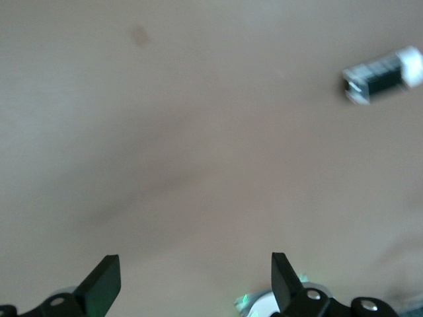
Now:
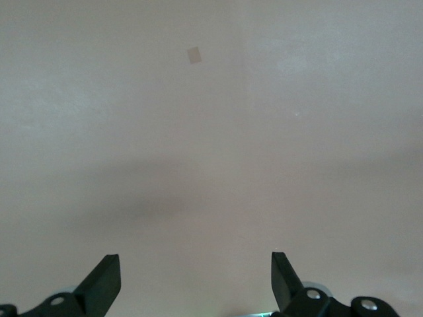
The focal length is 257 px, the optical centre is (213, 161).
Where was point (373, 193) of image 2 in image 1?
[385, 133]
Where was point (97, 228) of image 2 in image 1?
[103, 251]
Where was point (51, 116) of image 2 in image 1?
[2, 157]
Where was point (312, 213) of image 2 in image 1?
[321, 173]
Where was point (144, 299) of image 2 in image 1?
[175, 298]
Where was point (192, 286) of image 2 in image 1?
[217, 274]
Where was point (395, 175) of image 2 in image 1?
[406, 106]
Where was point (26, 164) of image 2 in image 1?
[0, 214]
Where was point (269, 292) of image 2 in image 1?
[296, 258]
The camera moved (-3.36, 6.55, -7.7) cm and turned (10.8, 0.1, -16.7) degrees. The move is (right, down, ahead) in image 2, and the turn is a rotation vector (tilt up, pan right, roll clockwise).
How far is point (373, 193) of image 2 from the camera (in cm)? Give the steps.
In image 1: (385, 133)
Lens distortion: small
With the camera's turn undone = (385, 133) rotated by (-10.8, -0.1, 16.7) degrees = (381, 232)
Shift in y = 232 - 193 = 39 px
Pixels from centre = 232 - 161 = 71 px
Depth = (focal length * move down - pixels from centre * move ahead) / shift = (257 * 6.55 - 71 * (-7.7)) / 39 = (1683.35 - (-546.7)) / 39 = 2230.05 / 39 = 57.2 cm
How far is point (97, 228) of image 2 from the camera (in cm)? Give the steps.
In image 1: (103, 251)
Lens distortion: small
With the camera's turn undone = (103, 251) rotated by (-10.8, -0.1, 16.7) degrees = (64, 269)
Shift in y = 269 - 228 = 41 px
Pixels from centre = 269 - 161 = 108 px
Depth = (focal length * move down - pixels from centre * move ahead) / shift = (257 * 6.55 - 108 * (-7.7)) / 41 = (1683.35 - (-831.6)) / 41 = 2514.95 / 41 = 61.3 cm
